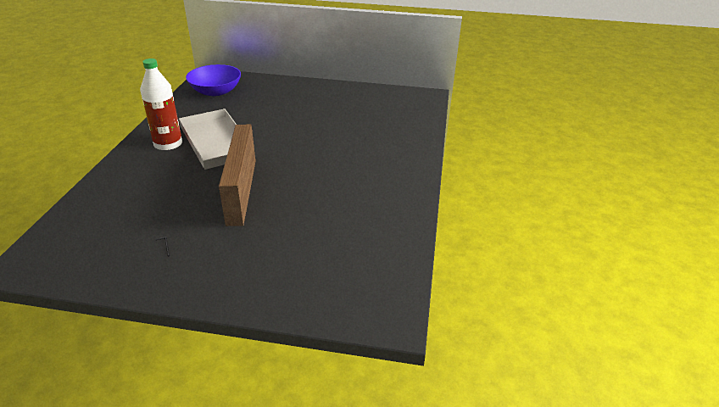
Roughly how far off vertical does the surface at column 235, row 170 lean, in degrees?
89 degrees

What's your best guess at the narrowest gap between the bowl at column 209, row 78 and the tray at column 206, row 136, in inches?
3.9 inches

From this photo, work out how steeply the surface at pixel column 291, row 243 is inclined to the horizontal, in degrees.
0 degrees

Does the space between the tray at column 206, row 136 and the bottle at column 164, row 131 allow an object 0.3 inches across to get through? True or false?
True

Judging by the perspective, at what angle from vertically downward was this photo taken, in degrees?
53 degrees

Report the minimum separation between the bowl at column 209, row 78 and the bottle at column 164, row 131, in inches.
7.8 inches

